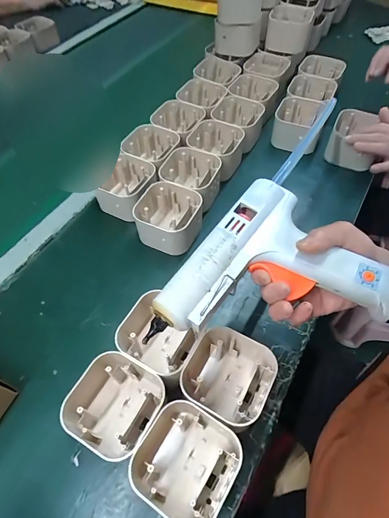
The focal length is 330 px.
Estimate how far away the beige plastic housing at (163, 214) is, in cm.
51.2
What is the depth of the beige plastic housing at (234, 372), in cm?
36.5
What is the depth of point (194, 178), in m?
0.527
